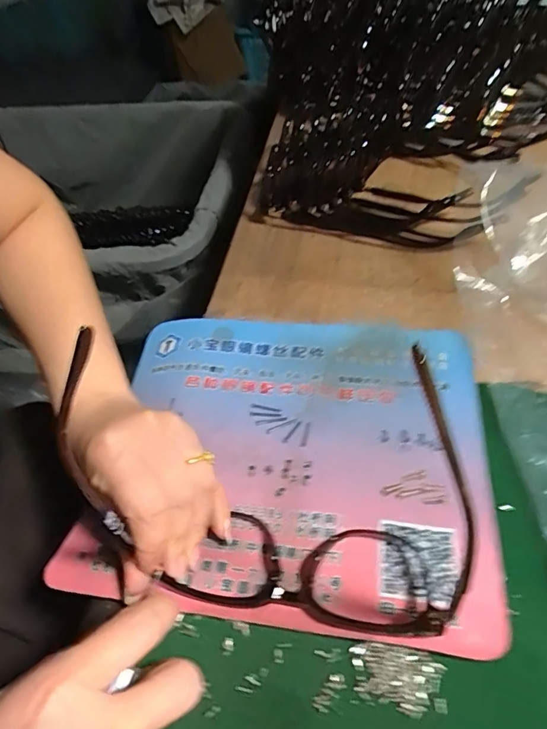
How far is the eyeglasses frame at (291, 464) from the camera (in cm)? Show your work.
Endpoints: (47, 583), (504, 583)
Real span ≈ 18.1 cm
Apparent span = 504 - 47 = 457 px
Focal length ≈ 460 px
Depth = focal length * real span / apparent span = 460 * 18.1 / 457 = 18.2 cm
